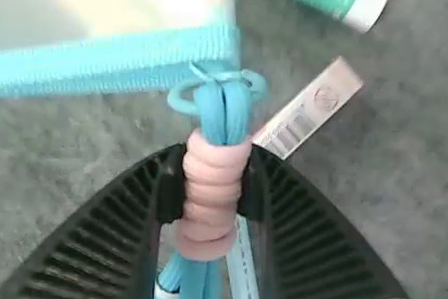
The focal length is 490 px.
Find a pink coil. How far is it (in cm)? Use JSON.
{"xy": [214, 168], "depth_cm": 12.2}
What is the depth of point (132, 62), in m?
0.133
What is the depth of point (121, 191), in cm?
10.9
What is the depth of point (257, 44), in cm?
22.4
